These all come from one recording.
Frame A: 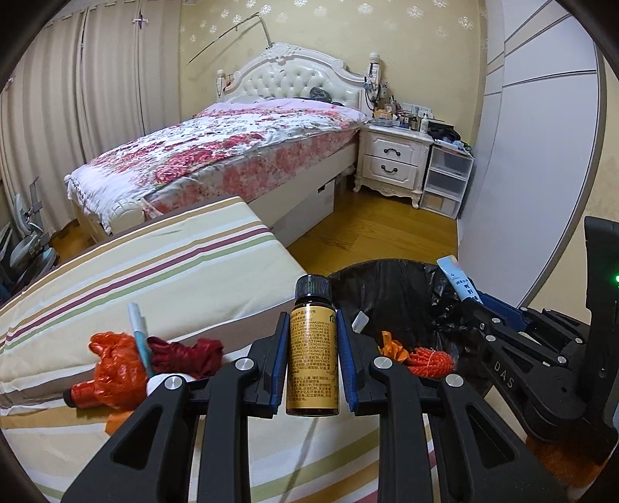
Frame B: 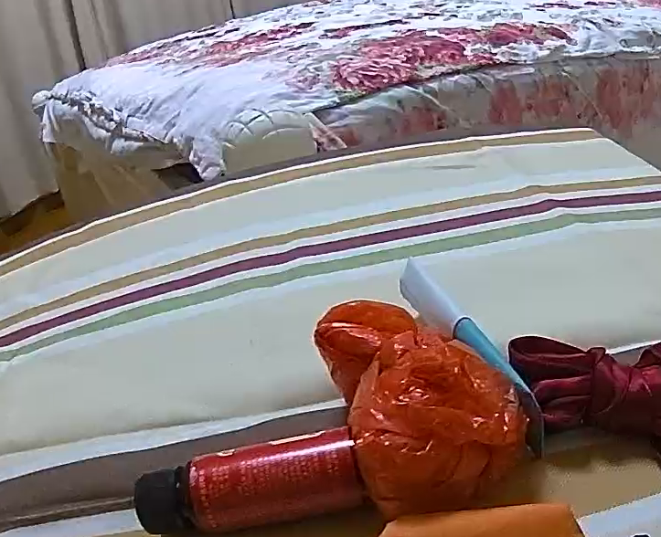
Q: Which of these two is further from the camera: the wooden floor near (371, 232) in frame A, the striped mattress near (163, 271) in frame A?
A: wooden floor
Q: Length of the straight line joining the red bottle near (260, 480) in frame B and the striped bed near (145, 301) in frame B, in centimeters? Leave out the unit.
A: 16.6
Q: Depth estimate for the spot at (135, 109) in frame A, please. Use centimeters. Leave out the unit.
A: 172.6
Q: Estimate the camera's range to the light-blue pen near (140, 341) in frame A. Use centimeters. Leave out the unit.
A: 15.2
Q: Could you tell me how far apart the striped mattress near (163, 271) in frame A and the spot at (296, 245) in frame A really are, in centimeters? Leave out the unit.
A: 107.5
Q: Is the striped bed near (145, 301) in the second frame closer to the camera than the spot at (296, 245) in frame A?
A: yes
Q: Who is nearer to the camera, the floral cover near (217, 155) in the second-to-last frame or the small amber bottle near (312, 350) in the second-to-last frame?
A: small amber bottle
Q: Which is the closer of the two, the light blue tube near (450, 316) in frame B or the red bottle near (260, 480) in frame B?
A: red bottle
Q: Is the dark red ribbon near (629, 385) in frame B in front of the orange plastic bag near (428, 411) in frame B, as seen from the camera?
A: no
